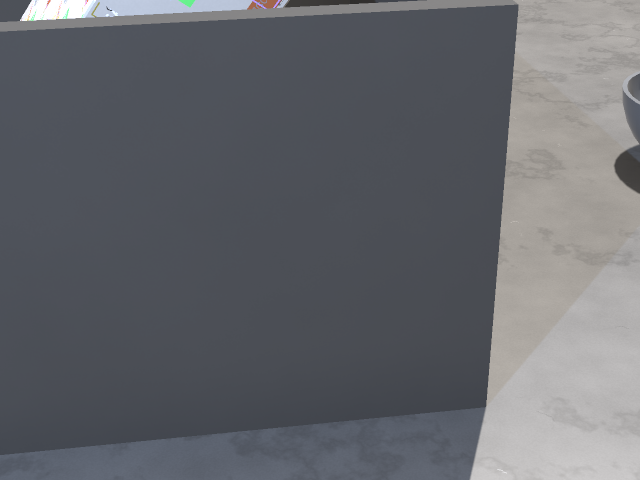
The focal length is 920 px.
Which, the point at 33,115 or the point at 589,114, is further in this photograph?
the point at 589,114

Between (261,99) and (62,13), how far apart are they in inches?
4.71

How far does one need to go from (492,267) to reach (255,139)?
107 mm

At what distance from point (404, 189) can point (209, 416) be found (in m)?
0.123

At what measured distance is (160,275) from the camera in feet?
1.112

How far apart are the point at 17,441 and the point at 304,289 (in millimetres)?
131

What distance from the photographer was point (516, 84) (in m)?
0.763

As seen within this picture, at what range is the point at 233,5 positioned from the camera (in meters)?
0.331

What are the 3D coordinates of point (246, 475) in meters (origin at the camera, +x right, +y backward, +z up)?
(-0.028, -0.354, -0.091)

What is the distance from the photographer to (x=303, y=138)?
321 mm

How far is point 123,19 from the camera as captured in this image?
0.989 feet

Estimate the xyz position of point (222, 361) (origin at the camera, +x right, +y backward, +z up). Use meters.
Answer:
(-0.038, -0.360, -0.048)

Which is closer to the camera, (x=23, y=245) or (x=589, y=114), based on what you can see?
(x=23, y=245)

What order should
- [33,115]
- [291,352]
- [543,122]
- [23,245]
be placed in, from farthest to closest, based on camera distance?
[543,122] → [291,352] → [23,245] → [33,115]

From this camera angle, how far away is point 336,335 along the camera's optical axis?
0.361 metres

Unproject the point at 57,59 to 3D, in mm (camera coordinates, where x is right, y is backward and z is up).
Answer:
(-85, -297, 59)

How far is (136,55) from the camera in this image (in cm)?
30.0

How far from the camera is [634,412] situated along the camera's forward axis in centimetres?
38.3

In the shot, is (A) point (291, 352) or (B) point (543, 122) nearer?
(A) point (291, 352)

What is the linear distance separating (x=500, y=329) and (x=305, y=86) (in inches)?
7.24

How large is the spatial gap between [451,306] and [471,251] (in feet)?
0.082

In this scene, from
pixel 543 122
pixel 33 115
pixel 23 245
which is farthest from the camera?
pixel 543 122

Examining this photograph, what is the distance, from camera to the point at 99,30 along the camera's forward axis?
0.967ft
